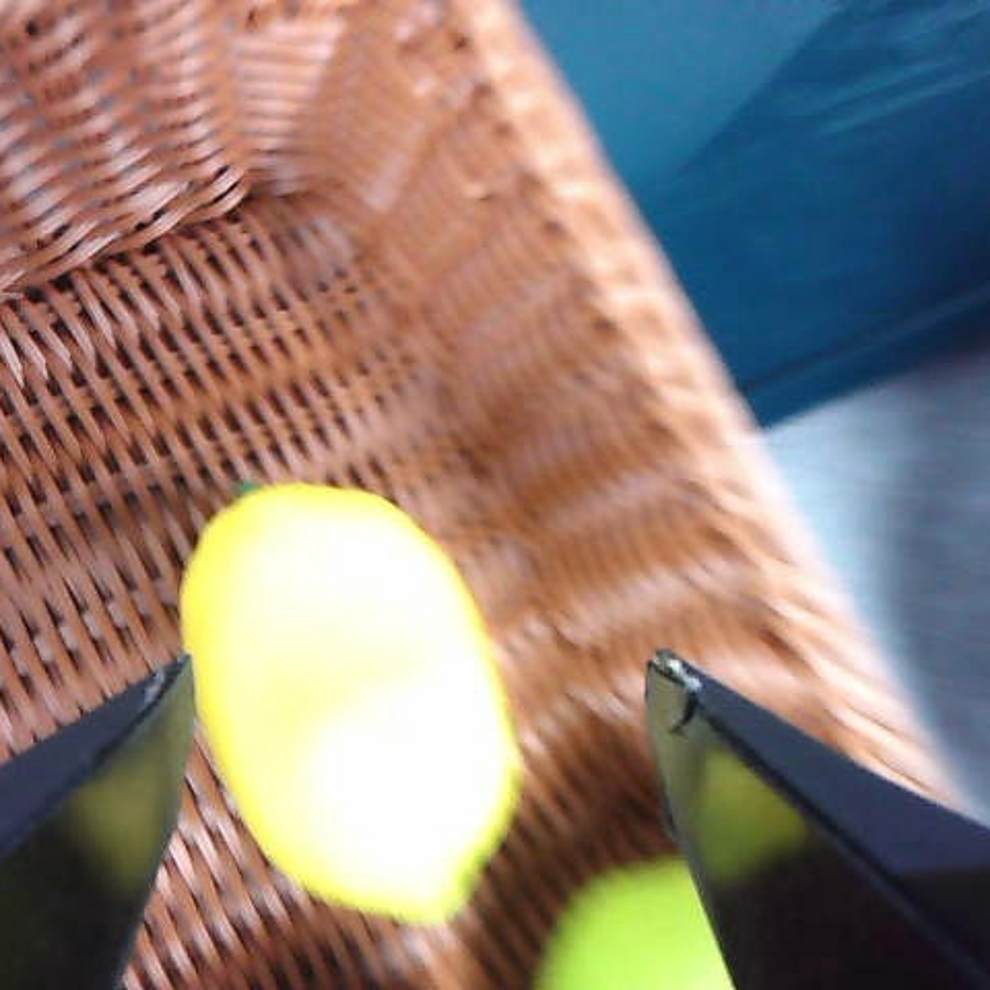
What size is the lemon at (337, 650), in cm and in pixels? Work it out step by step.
Physical span ≈ 7.8 cm
Endpoints: (296, 486), (404, 918)
Span in the image = sqrt((404 - 296)^2 + (918 - 486)^2) = 445 px
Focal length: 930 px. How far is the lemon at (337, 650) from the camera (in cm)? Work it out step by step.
Depth = focal length * physical span / span in the image = 930 * 7.8 / 445 = 16.3 cm
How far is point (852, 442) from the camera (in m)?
0.242
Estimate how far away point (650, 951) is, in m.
0.084
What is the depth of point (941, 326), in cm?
24.8
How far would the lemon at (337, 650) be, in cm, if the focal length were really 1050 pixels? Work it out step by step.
Depth = focal length * physical span / span in the image = 1050 * 7.8 / 445 = 18.4 cm
